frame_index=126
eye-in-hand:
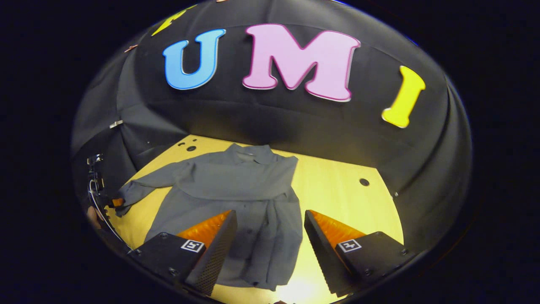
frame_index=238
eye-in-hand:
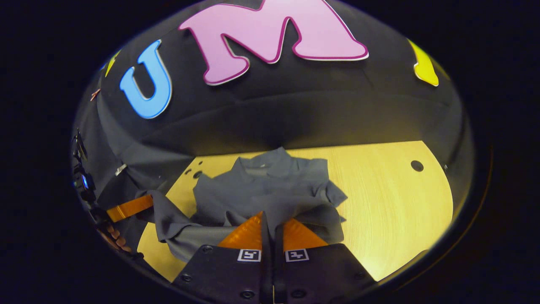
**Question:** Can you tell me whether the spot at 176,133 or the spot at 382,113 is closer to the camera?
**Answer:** spot at 382,113

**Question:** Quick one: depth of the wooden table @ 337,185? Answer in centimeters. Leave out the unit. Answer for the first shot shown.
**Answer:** 46.8

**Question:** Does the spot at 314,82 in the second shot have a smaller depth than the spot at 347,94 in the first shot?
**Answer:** Yes

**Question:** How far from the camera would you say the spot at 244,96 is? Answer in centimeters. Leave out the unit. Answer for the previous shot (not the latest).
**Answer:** 44.5

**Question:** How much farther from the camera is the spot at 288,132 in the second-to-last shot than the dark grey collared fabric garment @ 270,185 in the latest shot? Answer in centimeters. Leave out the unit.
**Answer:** 17.3

